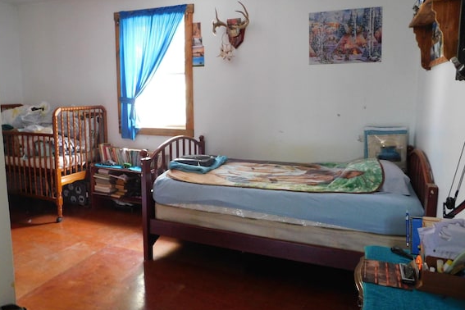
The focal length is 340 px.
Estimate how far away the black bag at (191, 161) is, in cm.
298.9
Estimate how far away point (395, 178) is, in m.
2.186
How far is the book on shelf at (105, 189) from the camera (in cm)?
377.9
